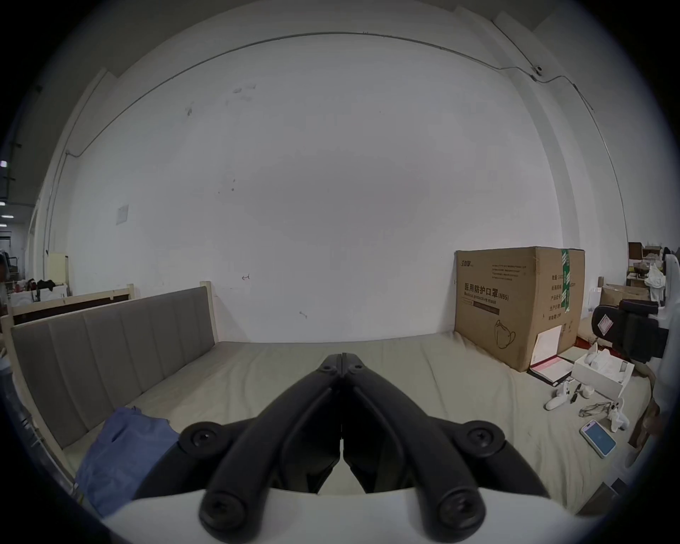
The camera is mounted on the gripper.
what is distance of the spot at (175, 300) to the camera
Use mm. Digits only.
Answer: 753
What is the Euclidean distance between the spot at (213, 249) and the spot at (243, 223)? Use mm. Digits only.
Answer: 255
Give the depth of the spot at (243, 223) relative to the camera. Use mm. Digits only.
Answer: 1080
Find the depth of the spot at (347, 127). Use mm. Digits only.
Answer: 1057
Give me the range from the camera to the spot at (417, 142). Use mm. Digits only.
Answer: 1065
